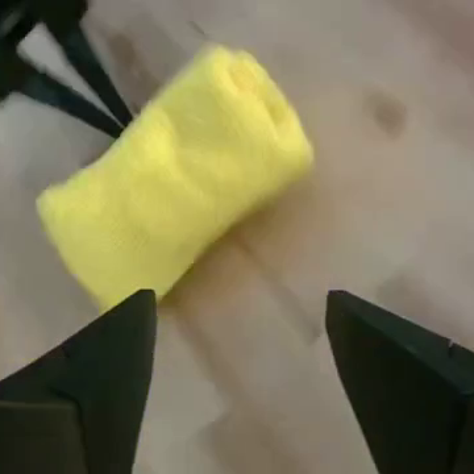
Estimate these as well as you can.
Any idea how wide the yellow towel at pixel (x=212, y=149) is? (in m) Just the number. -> 0.056
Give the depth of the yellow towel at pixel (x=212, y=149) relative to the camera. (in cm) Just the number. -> 16.2
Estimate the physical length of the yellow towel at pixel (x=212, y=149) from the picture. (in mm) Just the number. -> 111
